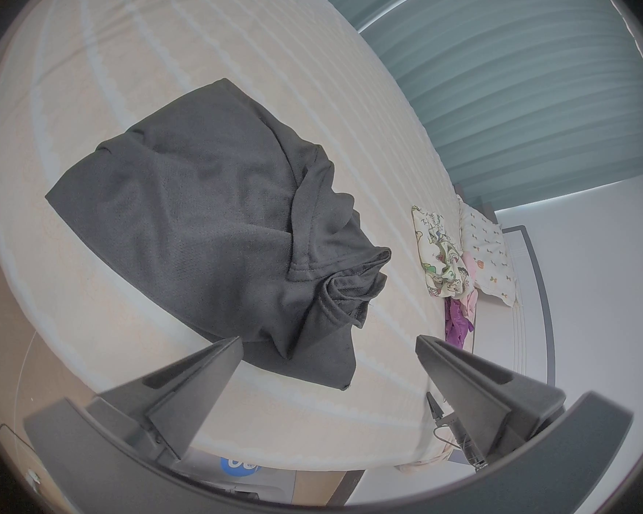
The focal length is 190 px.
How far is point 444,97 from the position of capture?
2.967ft

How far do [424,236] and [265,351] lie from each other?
417mm

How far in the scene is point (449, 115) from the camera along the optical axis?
3.198 ft

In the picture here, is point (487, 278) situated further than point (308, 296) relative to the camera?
Yes

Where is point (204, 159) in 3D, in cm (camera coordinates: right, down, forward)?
(-9.0, -7.3, 12.1)

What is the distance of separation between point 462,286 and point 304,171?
0.47 metres

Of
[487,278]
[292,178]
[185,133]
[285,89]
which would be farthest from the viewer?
[487,278]

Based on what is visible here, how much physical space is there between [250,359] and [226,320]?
0.141ft

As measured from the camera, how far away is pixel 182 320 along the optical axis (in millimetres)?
113

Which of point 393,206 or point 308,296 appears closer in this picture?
point 308,296

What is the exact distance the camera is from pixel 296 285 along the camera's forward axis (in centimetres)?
16.5

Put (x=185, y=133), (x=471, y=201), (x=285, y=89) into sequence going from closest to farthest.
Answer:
(x=185, y=133), (x=285, y=89), (x=471, y=201)

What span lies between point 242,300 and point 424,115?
1.64m

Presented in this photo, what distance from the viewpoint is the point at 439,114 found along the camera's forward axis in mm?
1012

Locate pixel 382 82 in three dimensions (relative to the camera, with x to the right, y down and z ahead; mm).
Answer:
(248, -716, 574)

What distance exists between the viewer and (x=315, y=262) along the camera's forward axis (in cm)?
16.0

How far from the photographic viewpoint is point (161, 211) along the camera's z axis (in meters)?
0.10

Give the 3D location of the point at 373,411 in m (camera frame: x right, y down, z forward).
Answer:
(0.079, 0.243, 0.242)

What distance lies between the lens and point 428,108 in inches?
40.08

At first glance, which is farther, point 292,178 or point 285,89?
point 285,89

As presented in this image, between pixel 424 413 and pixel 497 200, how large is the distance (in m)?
1.80

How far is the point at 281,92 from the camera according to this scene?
0.21 m
